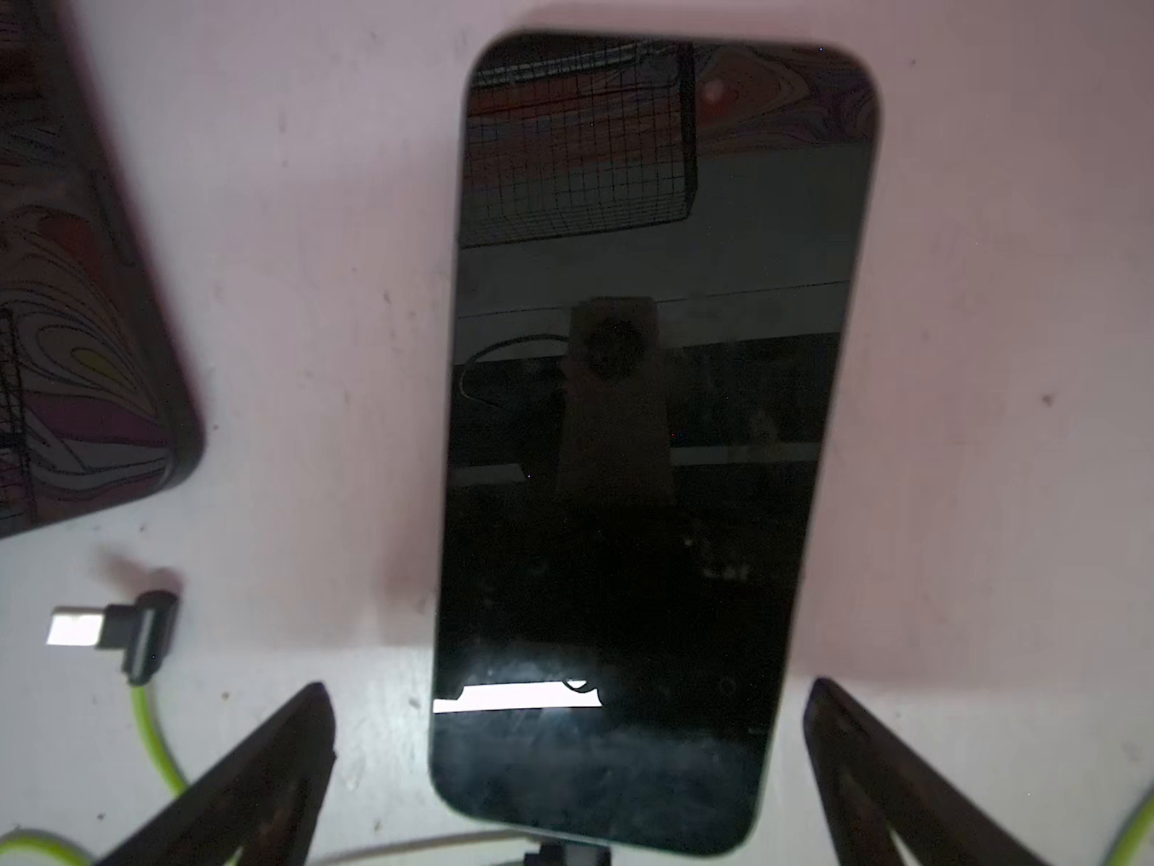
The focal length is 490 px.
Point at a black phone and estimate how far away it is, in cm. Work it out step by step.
Position in the image: (666, 167)
Opposite edges: (449, 426), (818, 455)
Size in the image = sqrt((818 - 449)^2 + (455 - 426)^2) = 370 px
Real size: about 7.6 cm
Distance from the camera = focal length * real size / size in the image = 490 * 7.6 / 370 = 10.1 cm
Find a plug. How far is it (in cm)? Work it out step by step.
Position in the image: (117, 626)
Opposite edges: (50, 617), (169, 642)
Size in the image = sqrt((169 - 50)^2 + (642 - 617)^2) = 122 px
Real size: about 2.7 cm
Distance from the camera = focal length * real size / size in the image = 490 * 2.7 / 122 = 10.8 cm
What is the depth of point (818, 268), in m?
0.092
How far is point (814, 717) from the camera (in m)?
0.104
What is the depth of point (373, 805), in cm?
11.8
